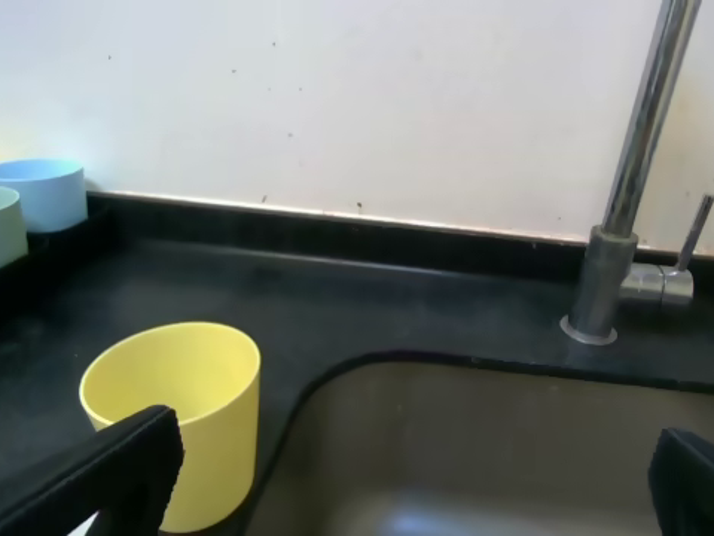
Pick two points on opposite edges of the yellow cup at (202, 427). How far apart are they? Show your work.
Real size ≈ 9.6 cm
Edge pixels: (141, 334), (246, 493)
Size in the image = sqrt((246 - 141)^2 + (493 - 334)^2) = 191 px
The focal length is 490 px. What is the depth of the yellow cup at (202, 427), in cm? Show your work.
Depth = focal length * real size / size in the image = 490 * 9.6 / 191 = 24.6 cm
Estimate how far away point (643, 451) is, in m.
0.33
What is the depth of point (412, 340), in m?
0.39
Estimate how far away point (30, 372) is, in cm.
33.3
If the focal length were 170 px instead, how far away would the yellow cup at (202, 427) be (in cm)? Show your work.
Depth = focal length * real size / size in the image = 170 * 9.6 / 191 = 8.5 cm
